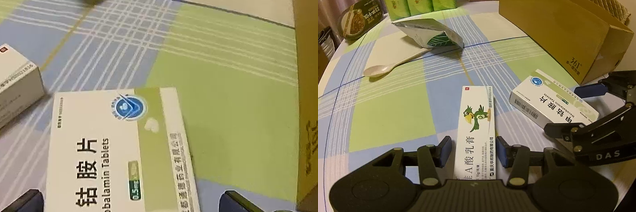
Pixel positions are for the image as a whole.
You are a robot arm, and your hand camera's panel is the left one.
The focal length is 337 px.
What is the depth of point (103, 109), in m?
0.157
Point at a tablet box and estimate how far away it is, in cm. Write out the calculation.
Position in the image: (127, 186)
Endpoints: (46, 189), (195, 186)
Size in the image = sqrt((195 - 46)^2 + (189 - 186)^2) = 149 px
Physical size: about 6.0 cm
Distance from the camera = focal length * physical size / size in the image = 337 * 6.0 / 149 = 13.6 cm
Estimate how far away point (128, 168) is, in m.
0.137
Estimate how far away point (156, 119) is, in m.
0.153
